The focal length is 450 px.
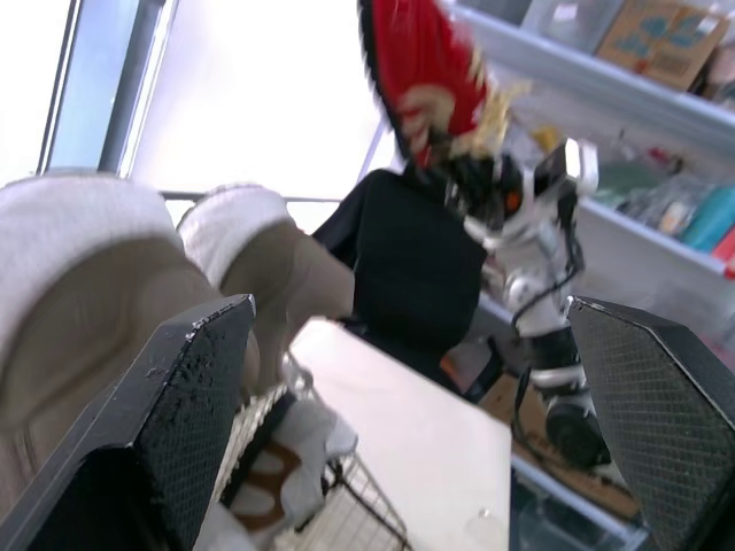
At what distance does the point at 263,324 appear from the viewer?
267 millimetres

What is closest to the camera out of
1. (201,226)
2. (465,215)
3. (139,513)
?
(139,513)

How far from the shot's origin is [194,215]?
0.871 ft

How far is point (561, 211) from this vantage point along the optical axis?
384 mm

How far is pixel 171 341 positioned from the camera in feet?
0.229

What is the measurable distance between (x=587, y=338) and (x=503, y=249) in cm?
32.2

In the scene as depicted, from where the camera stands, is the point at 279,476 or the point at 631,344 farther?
the point at 279,476

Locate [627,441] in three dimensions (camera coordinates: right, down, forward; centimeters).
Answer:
(4.7, 3.0, 8.1)

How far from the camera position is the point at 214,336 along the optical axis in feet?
0.260

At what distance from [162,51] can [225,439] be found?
42.42 inches

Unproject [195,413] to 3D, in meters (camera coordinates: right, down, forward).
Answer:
(-0.027, 0.022, 0.071)

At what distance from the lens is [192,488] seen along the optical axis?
0.070 metres

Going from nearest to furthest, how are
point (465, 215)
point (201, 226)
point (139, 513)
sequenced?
point (139, 513), point (201, 226), point (465, 215)

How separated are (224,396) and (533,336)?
0.406m

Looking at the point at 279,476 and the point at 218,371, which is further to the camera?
the point at 279,476

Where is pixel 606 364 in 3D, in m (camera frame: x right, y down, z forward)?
(0.047, 0.018, 0.087)

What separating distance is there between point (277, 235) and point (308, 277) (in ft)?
0.101

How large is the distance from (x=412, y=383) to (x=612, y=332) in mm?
736

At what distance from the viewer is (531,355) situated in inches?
18.03

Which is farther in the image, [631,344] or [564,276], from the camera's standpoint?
[564,276]

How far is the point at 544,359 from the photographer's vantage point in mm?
449

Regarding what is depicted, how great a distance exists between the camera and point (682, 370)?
6.4 centimetres

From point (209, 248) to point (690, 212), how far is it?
1556 mm
